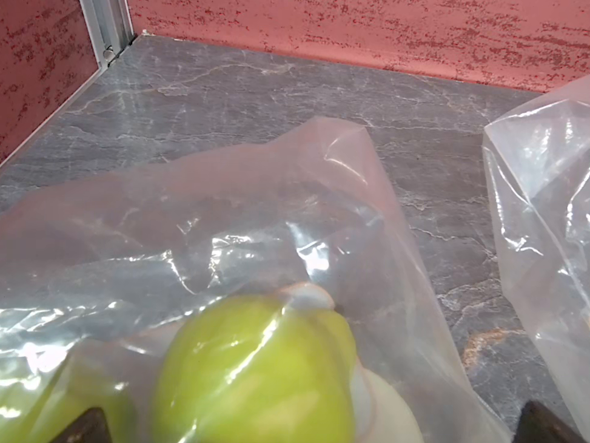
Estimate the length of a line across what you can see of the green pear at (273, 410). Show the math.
Actual size ≈ 6.9 cm
Edges: (152, 401), (354, 417)
Size in pixels = √((354 - 152)² + (417 - 401)²) = 203 px
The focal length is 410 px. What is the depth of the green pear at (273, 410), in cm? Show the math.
Depth = focal length · actual size / size in pixels = 410 · 6.9 / 203 = 13.9 cm
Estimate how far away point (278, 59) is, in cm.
41.4
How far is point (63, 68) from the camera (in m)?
0.399
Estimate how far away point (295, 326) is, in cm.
14.4
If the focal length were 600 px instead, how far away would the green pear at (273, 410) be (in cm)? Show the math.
Depth = focal length · actual size / size in pixels = 600 · 6.9 / 203 = 20.4 cm
